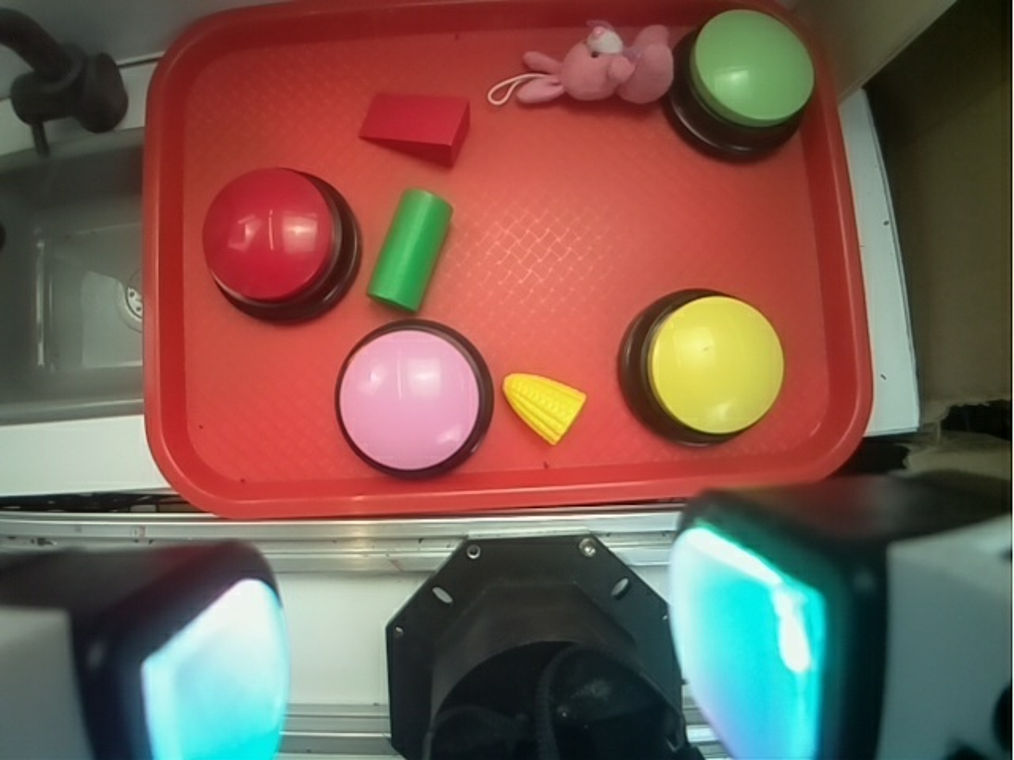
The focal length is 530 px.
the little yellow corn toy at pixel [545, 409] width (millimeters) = 28
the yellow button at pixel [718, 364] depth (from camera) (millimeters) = 278
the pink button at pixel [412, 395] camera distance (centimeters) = 27.2
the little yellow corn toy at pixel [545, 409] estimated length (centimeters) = 4.6
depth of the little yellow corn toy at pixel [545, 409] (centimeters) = 29.5
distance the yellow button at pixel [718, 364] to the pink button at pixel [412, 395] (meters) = 0.164
